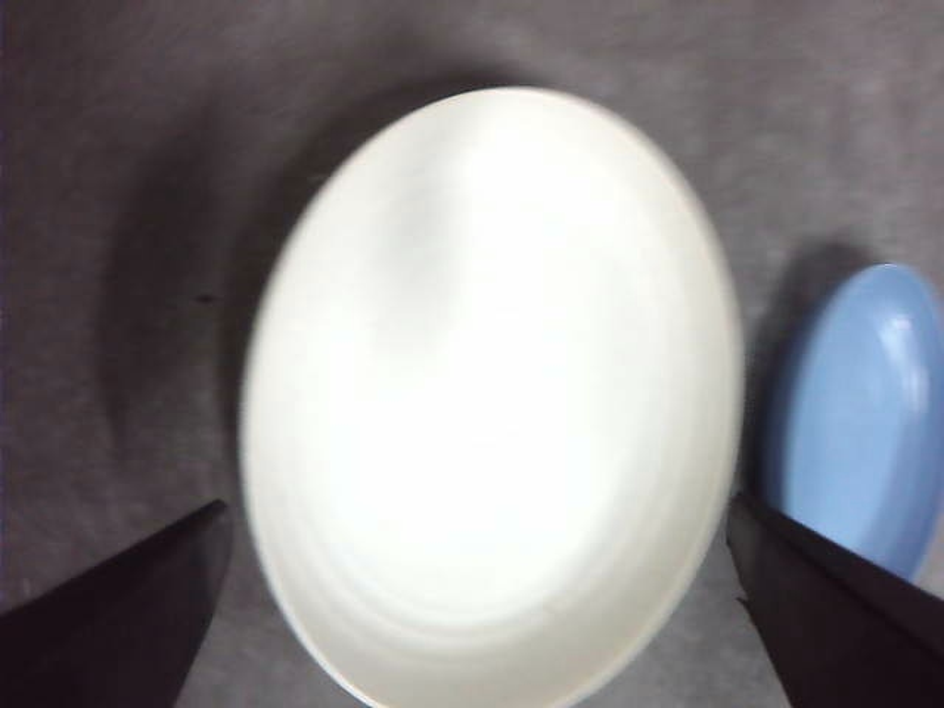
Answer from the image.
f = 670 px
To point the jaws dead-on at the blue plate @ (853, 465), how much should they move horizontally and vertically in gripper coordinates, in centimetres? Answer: The sideways and vertical offset from the gripper's axis to the blue plate @ (853, 465) is 21.1 centimetres to the right and 12.4 centimetres down.
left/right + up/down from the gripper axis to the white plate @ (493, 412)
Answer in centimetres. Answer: The gripper should go 0.3 centimetres to the right and 3.1 centimetres down.
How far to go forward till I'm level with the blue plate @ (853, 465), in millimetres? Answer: I'd say 235 millimetres.
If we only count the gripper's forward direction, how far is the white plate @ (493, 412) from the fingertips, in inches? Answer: Approximately 4.3 inches.
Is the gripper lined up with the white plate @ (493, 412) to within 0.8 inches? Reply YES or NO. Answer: NO
